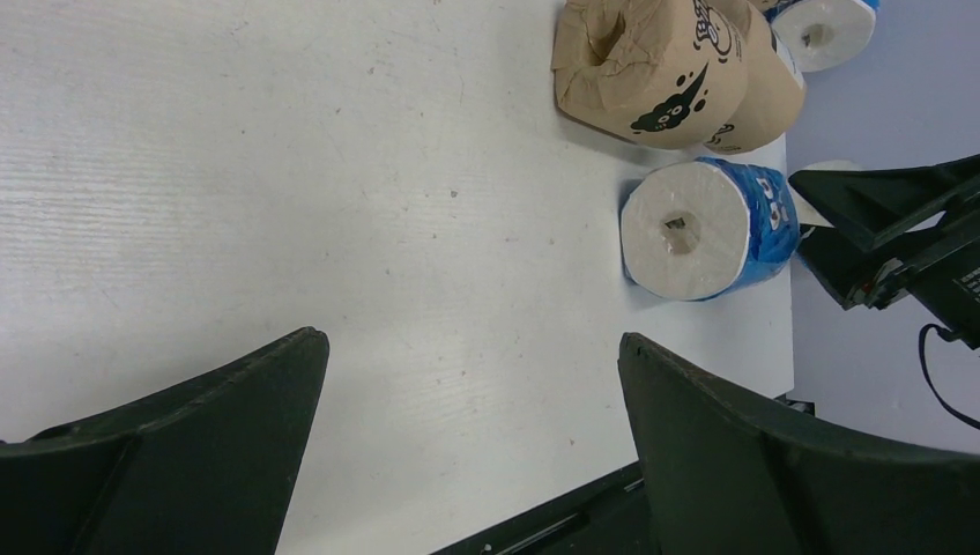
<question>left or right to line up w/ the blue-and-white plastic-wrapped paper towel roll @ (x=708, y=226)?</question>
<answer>right</answer>
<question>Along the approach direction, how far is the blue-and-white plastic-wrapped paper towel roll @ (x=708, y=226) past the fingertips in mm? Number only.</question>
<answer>189</answer>
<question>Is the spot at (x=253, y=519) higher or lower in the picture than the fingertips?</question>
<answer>lower</answer>
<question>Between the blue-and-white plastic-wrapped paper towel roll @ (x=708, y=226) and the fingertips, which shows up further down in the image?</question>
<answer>the fingertips</answer>
